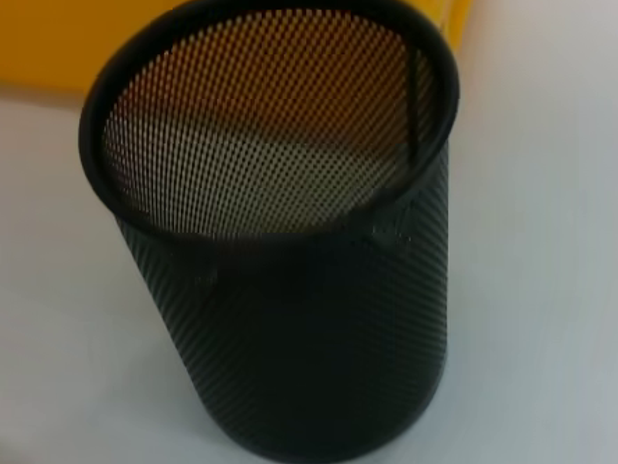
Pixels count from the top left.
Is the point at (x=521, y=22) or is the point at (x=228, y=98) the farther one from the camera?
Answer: point at (x=521, y=22)
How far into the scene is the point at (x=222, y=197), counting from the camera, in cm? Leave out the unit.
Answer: 24.2
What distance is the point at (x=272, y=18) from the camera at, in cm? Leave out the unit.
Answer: 21.4
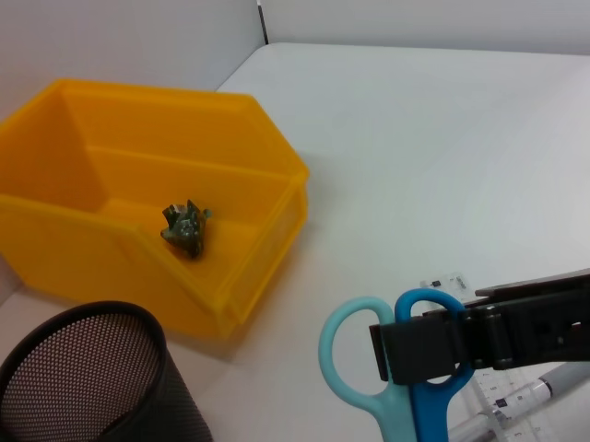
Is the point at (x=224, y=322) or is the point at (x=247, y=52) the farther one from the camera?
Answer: point at (x=247, y=52)
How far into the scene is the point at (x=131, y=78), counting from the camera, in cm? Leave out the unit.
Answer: 53.7
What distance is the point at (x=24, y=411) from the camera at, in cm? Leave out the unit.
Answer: 27.3
